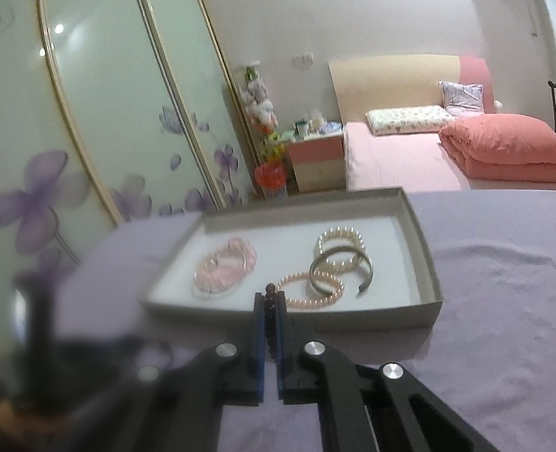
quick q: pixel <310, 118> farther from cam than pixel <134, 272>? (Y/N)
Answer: Y
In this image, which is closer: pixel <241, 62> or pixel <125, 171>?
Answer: Going with pixel <125, 171>.
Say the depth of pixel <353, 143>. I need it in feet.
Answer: It's roughly 5.1 feet from the lens.
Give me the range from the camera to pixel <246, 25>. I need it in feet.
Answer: Estimated at 5.6 feet.
